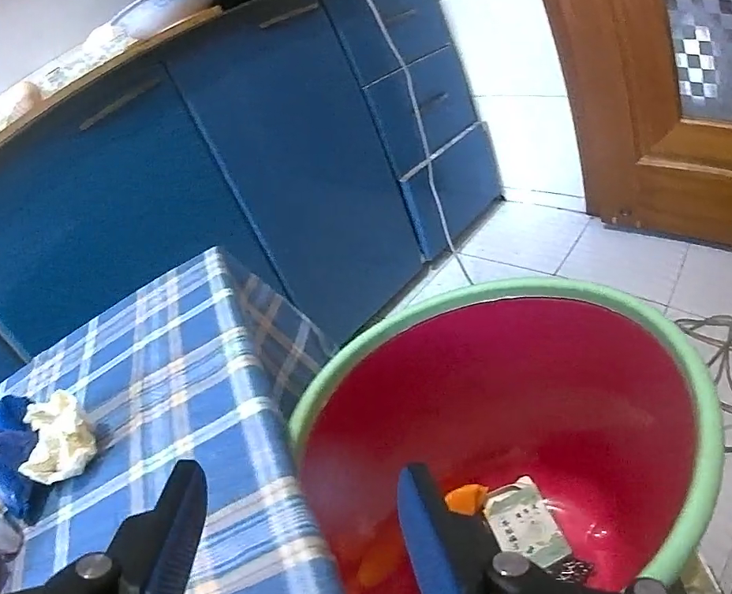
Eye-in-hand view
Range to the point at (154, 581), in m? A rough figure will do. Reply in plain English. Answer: It's roughly 0.07 metres from the lens.
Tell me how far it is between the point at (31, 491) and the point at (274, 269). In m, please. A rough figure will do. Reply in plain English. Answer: Roughly 0.70 metres in a straight line.
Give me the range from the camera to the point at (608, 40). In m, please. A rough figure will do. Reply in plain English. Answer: 0.85 metres, roughly.
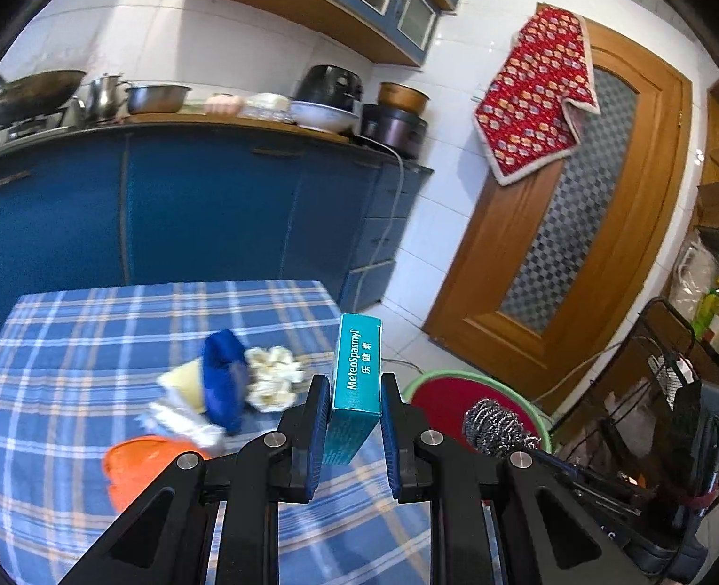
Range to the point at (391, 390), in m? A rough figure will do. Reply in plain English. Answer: It's roughly 0.11 metres from the lens.
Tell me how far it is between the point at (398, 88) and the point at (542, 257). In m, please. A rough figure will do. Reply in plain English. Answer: Roughly 0.93 metres in a straight line.
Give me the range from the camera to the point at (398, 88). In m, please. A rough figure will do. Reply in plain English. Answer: 0.99 metres, roughly.
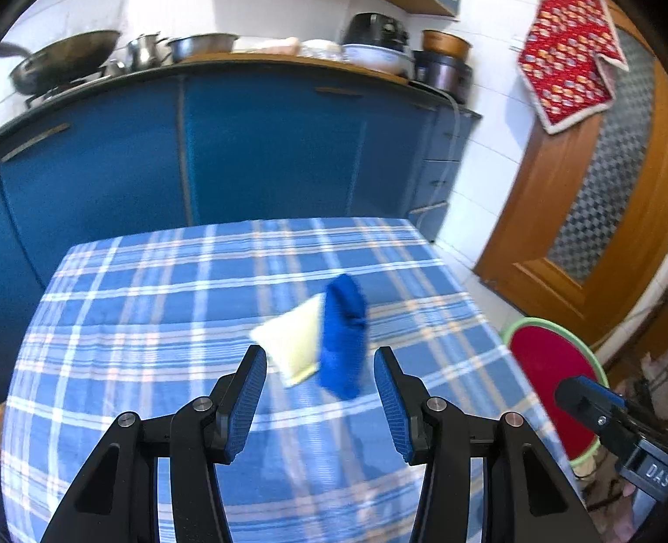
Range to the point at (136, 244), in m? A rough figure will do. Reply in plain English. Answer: It's roughly 0.30 metres from the lens.
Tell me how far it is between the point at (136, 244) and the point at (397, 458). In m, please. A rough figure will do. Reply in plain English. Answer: Roughly 0.39 metres in a straight line.
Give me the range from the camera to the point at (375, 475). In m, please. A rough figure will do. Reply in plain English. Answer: 0.15 metres, roughly.
